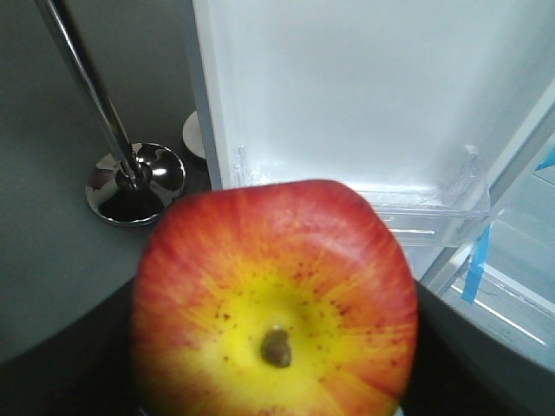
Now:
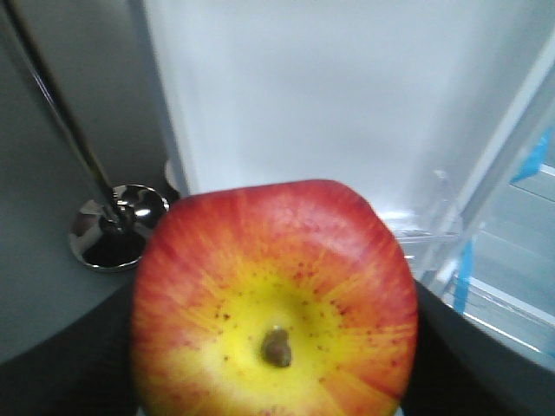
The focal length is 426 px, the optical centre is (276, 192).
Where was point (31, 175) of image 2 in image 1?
[52, 125]
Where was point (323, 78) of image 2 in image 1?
[362, 33]
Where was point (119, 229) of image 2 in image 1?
[135, 185]
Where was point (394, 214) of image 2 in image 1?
[417, 187]
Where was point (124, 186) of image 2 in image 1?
[141, 144]
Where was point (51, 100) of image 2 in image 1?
[77, 48]
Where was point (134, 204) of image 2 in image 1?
[151, 163]
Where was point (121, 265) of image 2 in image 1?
[135, 221]
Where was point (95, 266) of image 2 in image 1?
[110, 219]
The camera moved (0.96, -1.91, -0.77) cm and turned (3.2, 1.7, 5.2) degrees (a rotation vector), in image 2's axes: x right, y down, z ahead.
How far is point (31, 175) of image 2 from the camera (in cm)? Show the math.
Match in image 1: (52, 125)
Lens distortion: small
With the camera's turn undone = (52, 125) rotated by (-3.2, -1.7, -5.2) degrees = (33, 170)
Shift in y = 170 - 175 = -5 px, too small to triangulate
Depth by eye ≈ 156.9 cm
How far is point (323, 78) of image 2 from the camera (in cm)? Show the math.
Match in image 1: (362, 33)
Lens distortion: small
With the camera's turn undone = (362, 33) rotated by (-3.2, -1.7, -5.2) degrees = (334, 54)
Shift in y = 54 - 78 = -24 px
Pixels from centre = 54 - 192 = -138 px
Depth = (focal length × move down - pixels from centre × move ahead) / shift = (426 × (-1.91) - (-138) × (-0.77)) / (-24) = (-813.66 - 106.26) / (-24) = -919.92 / (-24) = 38.3 cm
